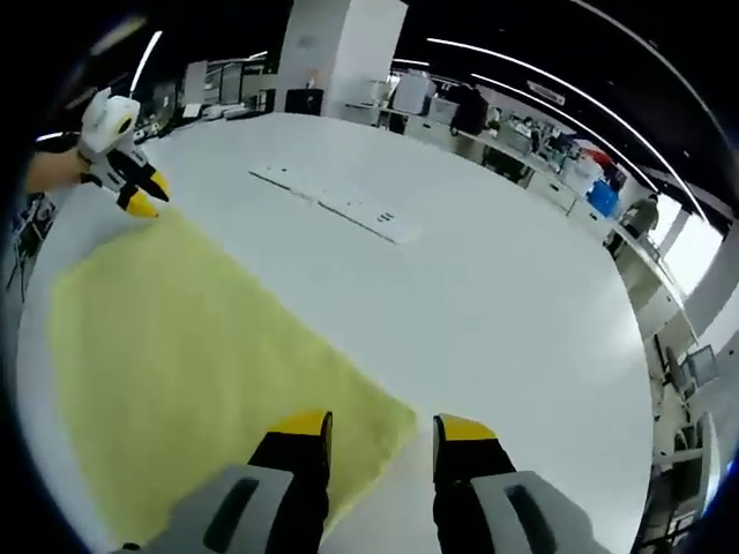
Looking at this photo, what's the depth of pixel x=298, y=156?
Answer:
Looks like 39.4 centimeters.
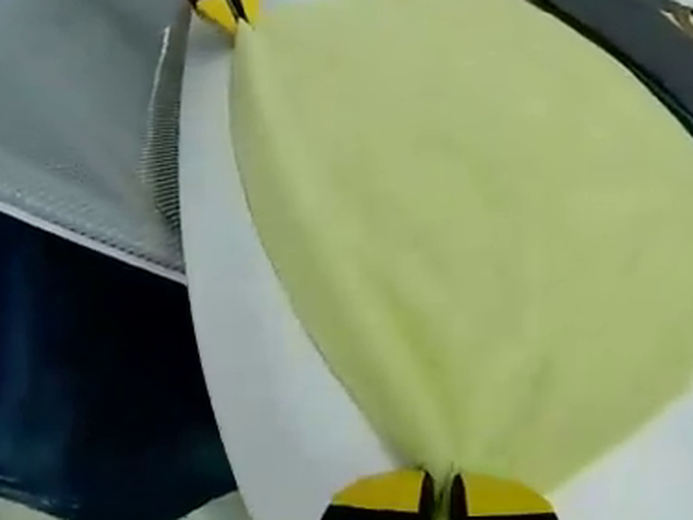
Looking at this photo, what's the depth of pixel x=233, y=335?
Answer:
Looks like 15.0 centimeters.
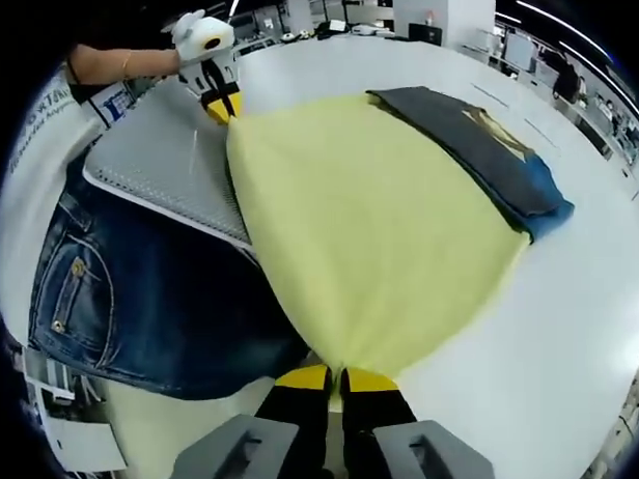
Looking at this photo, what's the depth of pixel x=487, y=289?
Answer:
Looks like 12.8 centimeters.
